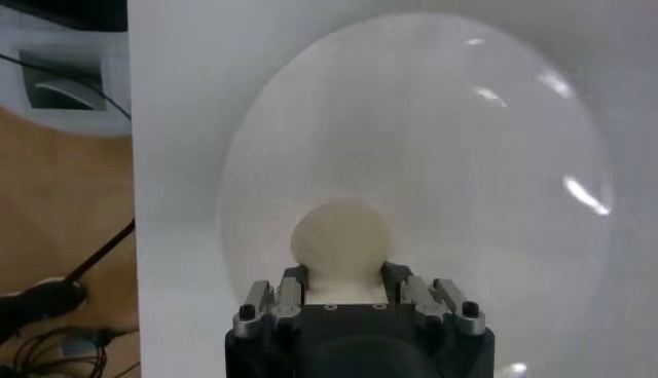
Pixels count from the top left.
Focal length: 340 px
- Distance from camera to the baozi near (341, 240): does it exceed 500 mm? True or false?
= False.
- Is it point (17, 216) or point (191, 286) that's closer to the camera?
= point (191, 286)
- The baozi near (341, 240) from point (17, 216), distance? (in millimetres) Just the number.
= 1180
- From this vantage point, how far off is point (604, 234)? (in millimetres) Just the number.
= 278
- What's the camera depth reading for point (586, 217)? (in millimetres) Just the number.
= 277
- Point (462, 81) is less than 600 mm from camera, true? True or false?
= True.
